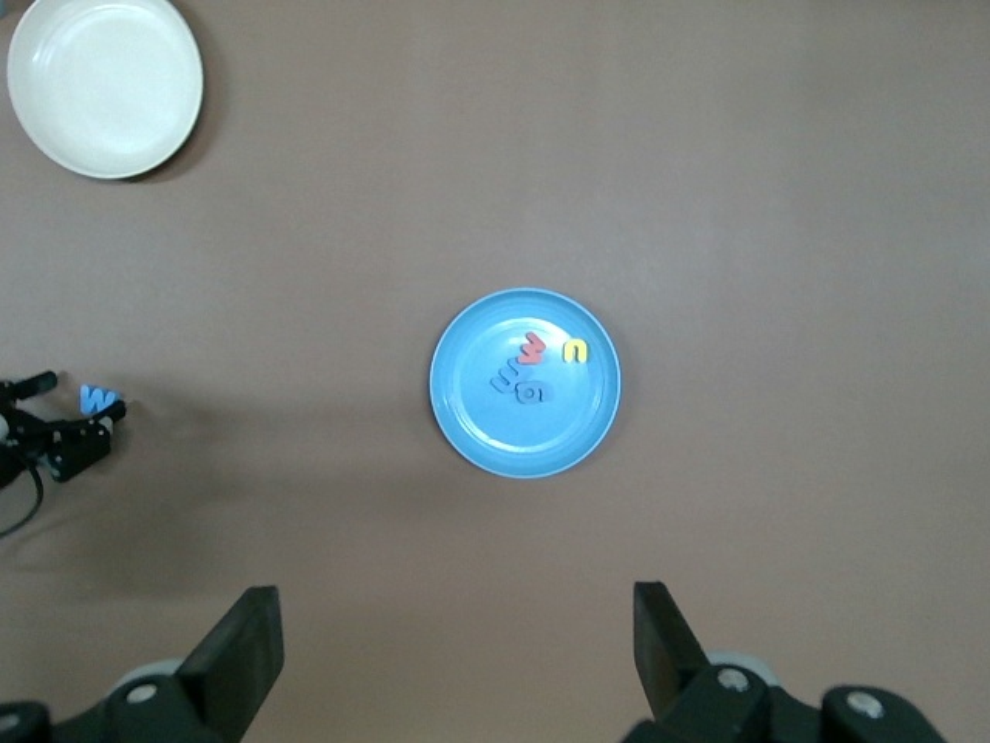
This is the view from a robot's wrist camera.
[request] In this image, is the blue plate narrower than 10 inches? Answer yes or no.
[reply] Yes.
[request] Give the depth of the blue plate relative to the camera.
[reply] 25 inches.
